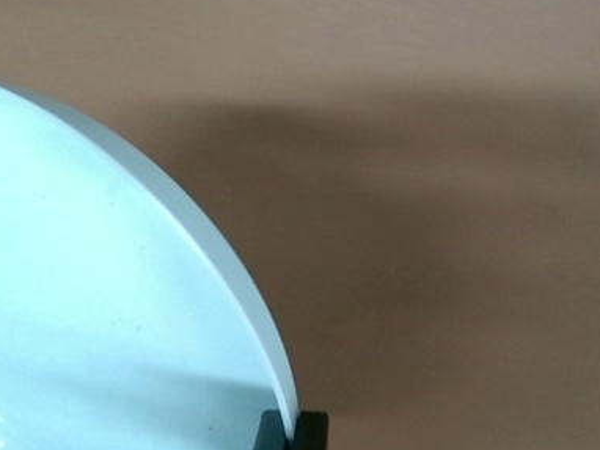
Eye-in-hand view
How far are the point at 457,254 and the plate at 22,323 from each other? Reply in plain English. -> The direct distance between the point at 457,254 and the plate at 22,323 works out to 22.3 cm.
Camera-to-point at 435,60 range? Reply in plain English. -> The camera sees the point at 435,60 at a depth of 30.0 cm.
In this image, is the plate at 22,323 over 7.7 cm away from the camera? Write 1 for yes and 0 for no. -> 1
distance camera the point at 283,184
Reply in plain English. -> The camera is separated from the point at 283,184 by 34.0 cm.
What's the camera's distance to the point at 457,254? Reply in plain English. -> The camera sees the point at 457,254 at a depth of 32.9 cm.
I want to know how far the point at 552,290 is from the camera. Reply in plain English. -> The depth at the point at 552,290 is 32.4 cm.
